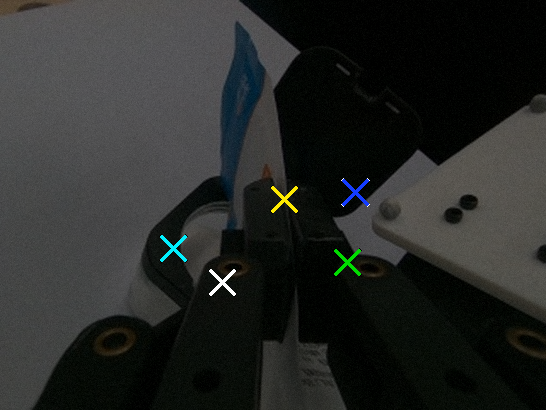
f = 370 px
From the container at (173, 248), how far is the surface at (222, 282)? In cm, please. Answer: 10.7
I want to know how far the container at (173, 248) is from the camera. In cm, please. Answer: 17.1
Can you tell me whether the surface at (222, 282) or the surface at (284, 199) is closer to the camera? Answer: surface at (222, 282)
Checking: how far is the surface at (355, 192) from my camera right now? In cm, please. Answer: 19.9
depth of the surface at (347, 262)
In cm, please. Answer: 7.9
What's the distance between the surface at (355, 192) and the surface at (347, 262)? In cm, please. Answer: 12.5
